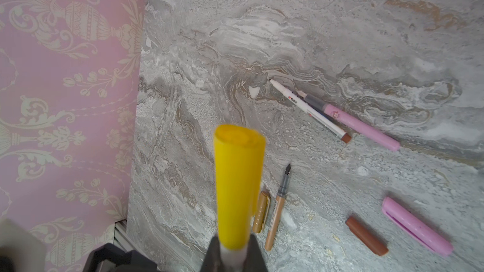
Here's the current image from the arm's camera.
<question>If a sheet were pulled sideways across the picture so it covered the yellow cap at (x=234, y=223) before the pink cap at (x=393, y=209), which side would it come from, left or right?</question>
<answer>left</answer>
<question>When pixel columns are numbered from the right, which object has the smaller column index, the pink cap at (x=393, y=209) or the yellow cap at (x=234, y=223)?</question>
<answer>the pink cap</answer>
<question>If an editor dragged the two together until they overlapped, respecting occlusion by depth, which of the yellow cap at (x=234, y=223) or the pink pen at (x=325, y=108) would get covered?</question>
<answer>the pink pen</answer>
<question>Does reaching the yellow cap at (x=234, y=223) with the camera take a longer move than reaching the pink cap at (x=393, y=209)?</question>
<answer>no</answer>
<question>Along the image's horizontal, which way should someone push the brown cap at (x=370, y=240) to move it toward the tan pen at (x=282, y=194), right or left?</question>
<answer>left</answer>
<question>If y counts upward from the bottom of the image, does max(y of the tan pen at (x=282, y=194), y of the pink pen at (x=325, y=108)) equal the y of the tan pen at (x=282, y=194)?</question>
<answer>no</answer>
